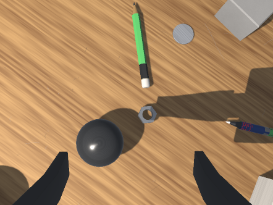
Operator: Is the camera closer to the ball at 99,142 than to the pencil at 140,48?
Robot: Yep.
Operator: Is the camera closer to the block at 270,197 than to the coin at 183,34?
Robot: Yep.
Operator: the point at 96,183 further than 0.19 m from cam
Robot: Yep.
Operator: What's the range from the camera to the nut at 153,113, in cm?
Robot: 26 cm.
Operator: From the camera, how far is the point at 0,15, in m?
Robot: 0.27 m.
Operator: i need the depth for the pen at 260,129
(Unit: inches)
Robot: 11 in.
